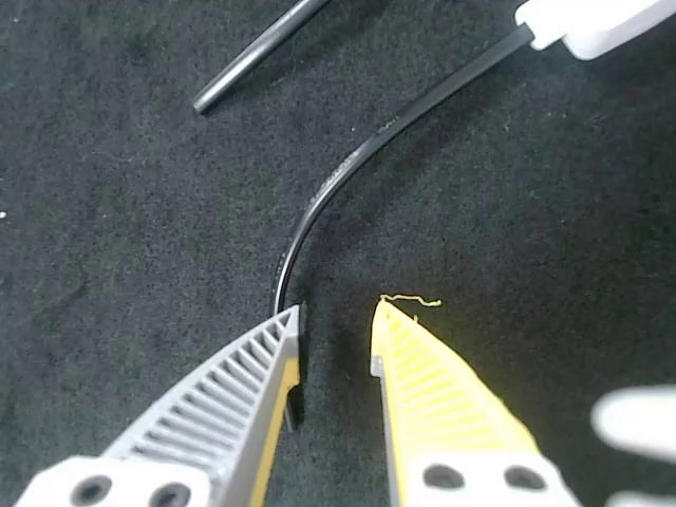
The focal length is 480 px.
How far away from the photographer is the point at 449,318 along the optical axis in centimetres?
12.7

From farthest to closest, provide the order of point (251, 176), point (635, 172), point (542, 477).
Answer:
point (251, 176) → point (635, 172) → point (542, 477)

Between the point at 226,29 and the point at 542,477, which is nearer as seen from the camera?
the point at 542,477

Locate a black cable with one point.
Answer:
[349,168]

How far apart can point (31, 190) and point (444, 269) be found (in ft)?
0.436

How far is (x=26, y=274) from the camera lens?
15.3 cm

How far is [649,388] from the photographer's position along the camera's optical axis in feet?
0.383

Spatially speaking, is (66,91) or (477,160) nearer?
(477,160)

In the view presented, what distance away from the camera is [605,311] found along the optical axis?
0.120 meters

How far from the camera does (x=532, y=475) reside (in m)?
0.070

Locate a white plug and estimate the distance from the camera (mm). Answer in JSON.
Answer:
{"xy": [603, 20], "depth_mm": 105}

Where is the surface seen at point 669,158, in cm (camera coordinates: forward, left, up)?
(11.8, -8.2, 2.4)

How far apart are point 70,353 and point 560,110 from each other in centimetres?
15.8

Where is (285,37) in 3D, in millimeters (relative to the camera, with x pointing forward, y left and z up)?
(139, 15, 63)

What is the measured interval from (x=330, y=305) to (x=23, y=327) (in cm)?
10.0

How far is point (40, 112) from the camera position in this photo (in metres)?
0.156

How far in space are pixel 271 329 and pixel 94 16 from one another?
117 mm

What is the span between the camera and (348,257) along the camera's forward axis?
13.3cm

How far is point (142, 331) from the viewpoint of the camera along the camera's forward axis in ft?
0.475
